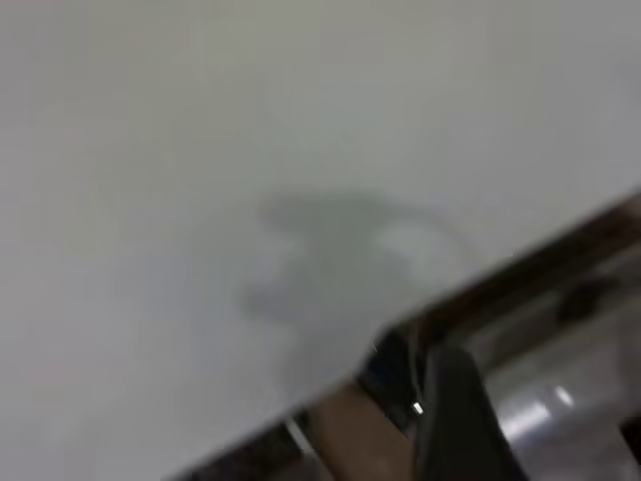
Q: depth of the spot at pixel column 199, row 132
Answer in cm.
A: 51.3
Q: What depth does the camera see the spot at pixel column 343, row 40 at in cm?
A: 50.4
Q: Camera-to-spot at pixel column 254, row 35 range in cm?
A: 50.6
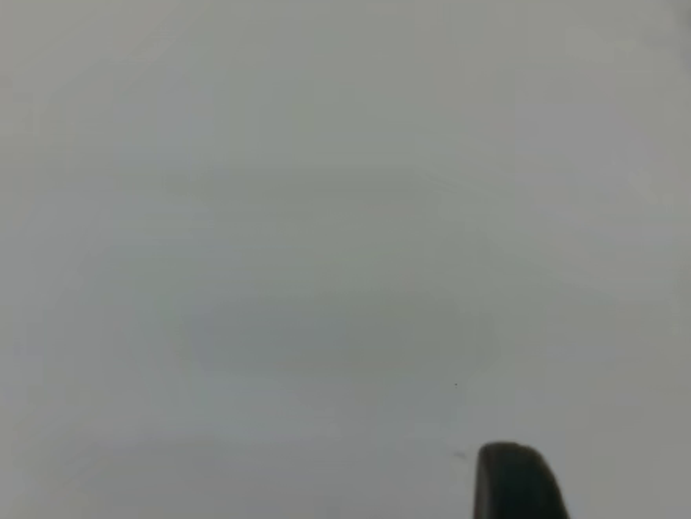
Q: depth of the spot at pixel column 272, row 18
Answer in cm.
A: 59.7
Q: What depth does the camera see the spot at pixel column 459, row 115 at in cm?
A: 56.7
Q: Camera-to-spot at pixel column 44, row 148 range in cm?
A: 54.9
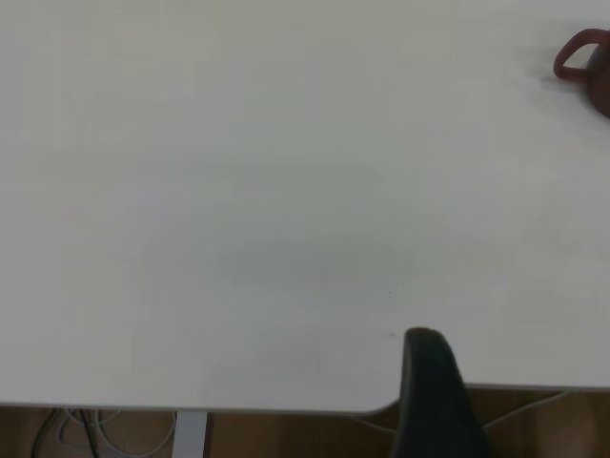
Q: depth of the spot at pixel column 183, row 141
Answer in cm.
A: 55.4
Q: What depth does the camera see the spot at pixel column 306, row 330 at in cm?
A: 47.6
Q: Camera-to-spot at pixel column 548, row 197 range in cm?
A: 53.1
